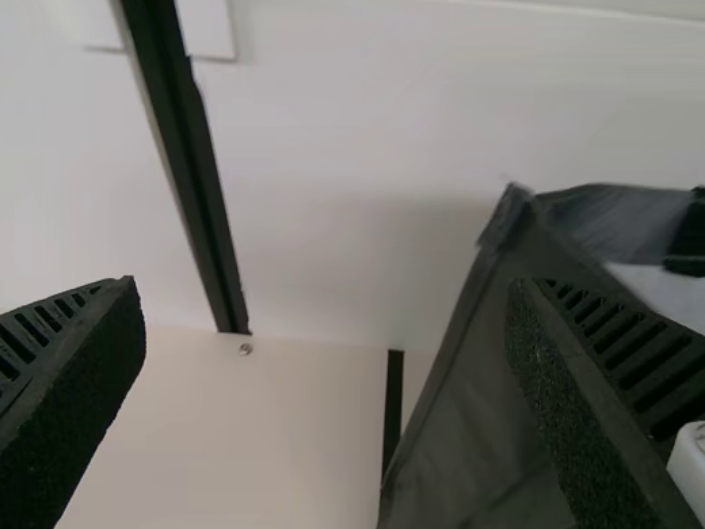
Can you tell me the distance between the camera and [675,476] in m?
0.061

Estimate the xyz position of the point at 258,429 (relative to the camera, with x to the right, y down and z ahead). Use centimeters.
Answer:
(-9.6, 16.8, 54.7)

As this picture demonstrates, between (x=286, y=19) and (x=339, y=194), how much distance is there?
0.145 meters

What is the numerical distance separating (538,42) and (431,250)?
0.201m

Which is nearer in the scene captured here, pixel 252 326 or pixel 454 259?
pixel 454 259

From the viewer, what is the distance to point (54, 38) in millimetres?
340

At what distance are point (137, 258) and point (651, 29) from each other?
45.7 centimetres

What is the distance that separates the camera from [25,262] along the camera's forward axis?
544 millimetres

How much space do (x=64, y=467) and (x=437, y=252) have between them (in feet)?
1.333

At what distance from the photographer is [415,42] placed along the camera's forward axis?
0.317 metres

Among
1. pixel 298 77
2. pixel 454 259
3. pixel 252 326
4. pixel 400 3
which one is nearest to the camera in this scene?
pixel 400 3

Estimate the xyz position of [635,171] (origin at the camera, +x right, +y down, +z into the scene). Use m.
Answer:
(0.203, -0.067, 0.376)

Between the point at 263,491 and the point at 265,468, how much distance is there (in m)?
0.022

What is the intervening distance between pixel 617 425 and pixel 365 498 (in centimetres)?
48.4

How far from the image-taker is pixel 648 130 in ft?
1.143

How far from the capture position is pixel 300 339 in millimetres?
610

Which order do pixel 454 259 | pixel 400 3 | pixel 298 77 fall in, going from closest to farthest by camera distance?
pixel 400 3
pixel 298 77
pixel 454 259

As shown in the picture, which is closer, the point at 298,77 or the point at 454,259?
the point at 298,77

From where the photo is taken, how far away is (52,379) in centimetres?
8.0

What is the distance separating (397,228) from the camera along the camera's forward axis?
447 mm

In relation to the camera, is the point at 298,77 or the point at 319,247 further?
the point at 319,247

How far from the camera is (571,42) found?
0.307 metres

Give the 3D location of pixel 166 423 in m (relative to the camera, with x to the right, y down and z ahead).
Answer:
(-0.190, 0.162, 0.547)
